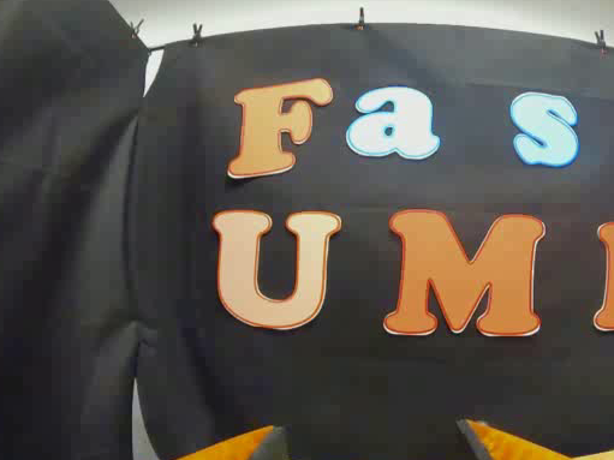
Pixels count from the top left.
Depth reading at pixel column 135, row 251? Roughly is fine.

Looks like 93 centimetres.

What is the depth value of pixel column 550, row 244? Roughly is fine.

Pixel column 550, row 244 sits about 77 centimetres away.

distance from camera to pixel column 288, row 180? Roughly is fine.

About 94 centimetres.

